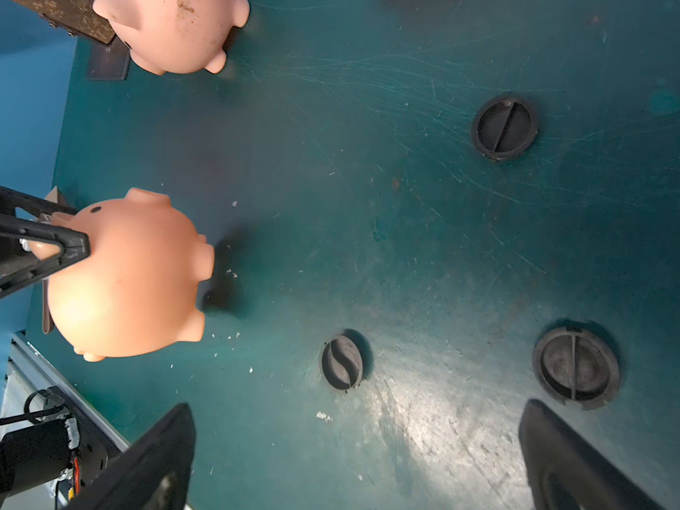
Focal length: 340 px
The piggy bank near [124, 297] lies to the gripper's left.
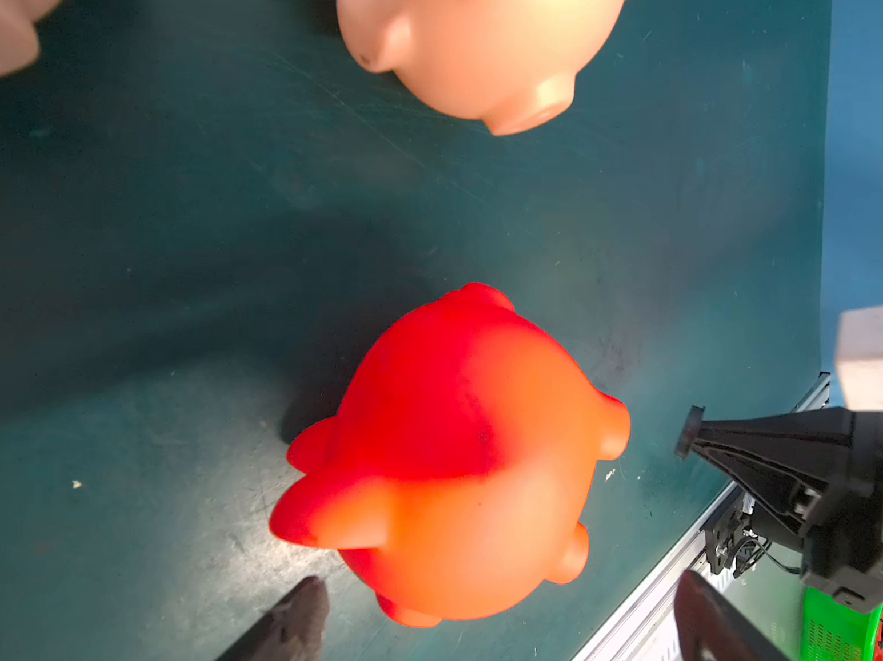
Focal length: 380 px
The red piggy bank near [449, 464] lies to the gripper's left.
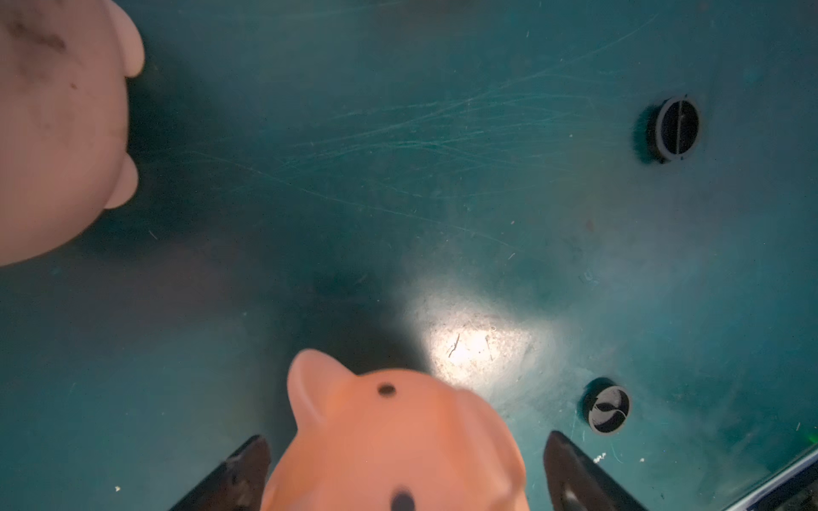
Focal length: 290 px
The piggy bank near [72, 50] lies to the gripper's left.
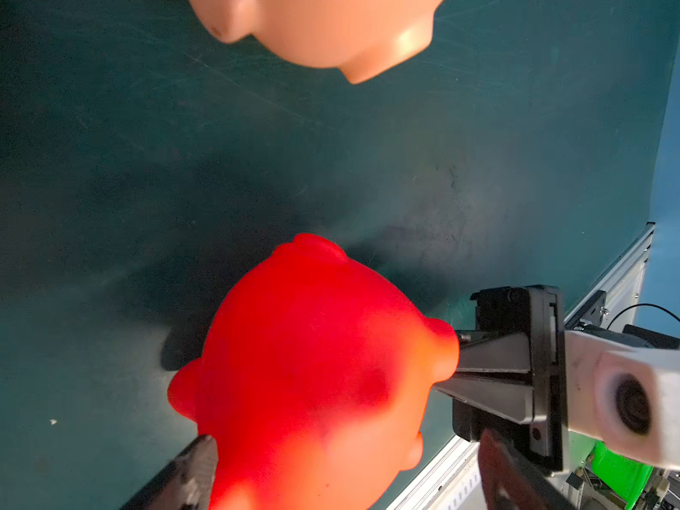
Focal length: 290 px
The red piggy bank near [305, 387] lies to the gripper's left.
